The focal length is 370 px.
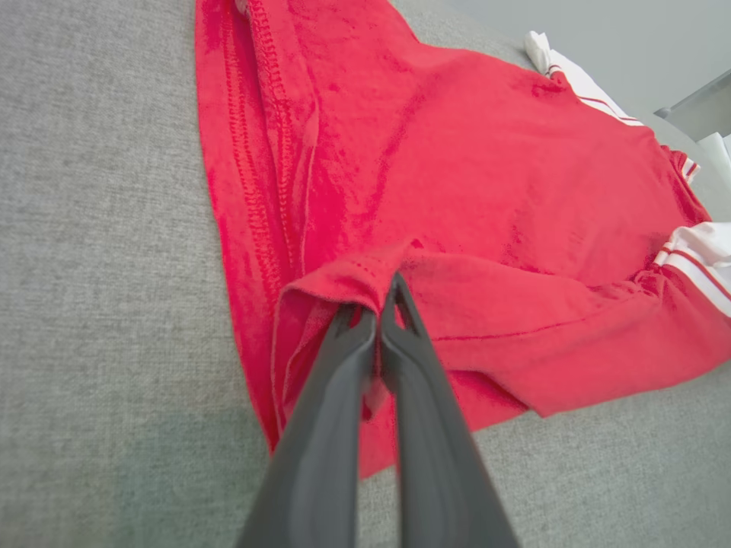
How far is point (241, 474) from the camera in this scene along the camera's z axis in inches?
4.36

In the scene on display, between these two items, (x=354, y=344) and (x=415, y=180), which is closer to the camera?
(x=354, y=344)

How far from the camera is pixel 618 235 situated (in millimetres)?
255

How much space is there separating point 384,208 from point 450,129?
79mm

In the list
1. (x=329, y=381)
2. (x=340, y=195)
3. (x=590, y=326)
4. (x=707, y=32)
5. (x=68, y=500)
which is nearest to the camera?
(x=329, y=381)

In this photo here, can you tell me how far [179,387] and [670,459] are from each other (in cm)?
25.6

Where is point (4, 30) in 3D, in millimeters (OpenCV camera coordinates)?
(-126, -85, 119)

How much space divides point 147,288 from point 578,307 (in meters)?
0.185

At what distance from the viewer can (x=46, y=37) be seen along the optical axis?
12.4 centimetres

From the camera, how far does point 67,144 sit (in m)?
0.116

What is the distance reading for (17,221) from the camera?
0.104m

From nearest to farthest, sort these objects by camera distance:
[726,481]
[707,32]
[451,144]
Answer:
[451,144]
[726,481]
[707,32]

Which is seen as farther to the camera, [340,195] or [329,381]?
[340,195]

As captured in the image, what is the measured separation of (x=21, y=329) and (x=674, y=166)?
0.479 m

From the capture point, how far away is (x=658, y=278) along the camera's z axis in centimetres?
23.3

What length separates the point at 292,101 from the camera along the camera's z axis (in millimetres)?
150

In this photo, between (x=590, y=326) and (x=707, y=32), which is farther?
(x=707, y=32)

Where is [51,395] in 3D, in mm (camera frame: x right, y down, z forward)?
(-83, 32, 96)

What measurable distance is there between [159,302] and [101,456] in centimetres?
4.4

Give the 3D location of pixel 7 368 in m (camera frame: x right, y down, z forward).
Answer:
(-0.093, 0.025, 0.094)

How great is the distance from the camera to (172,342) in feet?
0.369

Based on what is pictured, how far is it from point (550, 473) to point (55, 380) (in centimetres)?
18.5

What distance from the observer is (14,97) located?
11.4 centimetres
